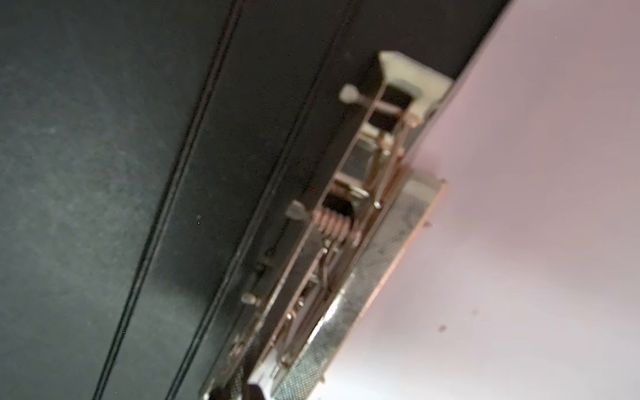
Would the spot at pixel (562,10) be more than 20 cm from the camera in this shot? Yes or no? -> no
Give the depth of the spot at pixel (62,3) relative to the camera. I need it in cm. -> The camera is 5.6 cm from the spot at pixel (62,3).
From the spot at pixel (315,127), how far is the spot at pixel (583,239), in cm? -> Around 6.9 cm, point to point.
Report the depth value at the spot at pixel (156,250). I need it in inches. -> 3.2 in, roughly.
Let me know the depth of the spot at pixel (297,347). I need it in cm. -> Looks like 9.4 cm.
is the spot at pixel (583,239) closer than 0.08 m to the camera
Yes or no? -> no
